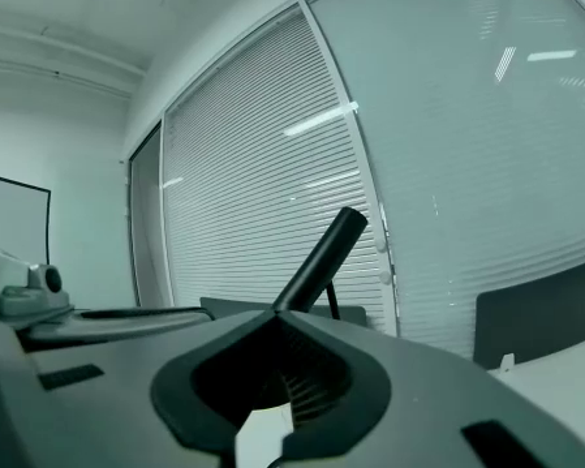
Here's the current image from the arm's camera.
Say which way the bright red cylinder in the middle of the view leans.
The cylinder is black, not red, and its top leans to the right.

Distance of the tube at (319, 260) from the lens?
253 mm

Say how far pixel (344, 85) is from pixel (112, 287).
2369 mm

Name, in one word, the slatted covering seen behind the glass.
Blinds

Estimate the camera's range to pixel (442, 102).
428 mm

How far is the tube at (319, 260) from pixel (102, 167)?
2456 mm

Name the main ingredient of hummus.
Chickpeas

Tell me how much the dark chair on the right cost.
Can't tell from the photo

